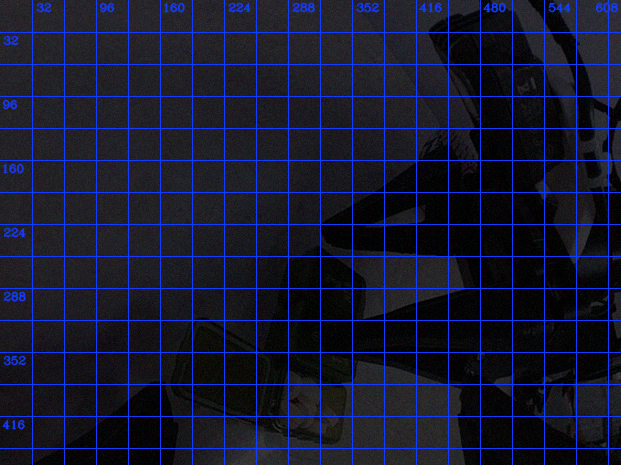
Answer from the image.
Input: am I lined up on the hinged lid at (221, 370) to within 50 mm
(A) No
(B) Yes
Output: (B) Yes
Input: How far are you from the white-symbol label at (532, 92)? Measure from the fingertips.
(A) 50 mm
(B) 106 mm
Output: (B) 106 mm
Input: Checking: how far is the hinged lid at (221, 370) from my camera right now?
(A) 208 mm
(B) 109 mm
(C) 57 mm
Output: (B) 109 mm
